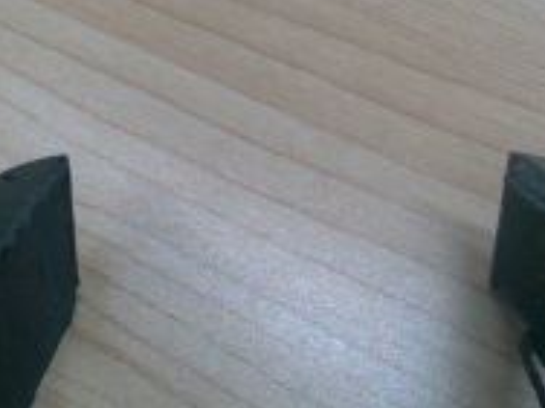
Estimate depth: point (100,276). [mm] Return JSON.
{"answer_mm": 110}
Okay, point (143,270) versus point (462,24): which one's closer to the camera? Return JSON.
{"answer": "point (143,270)"}
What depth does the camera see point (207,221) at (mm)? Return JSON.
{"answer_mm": 114}
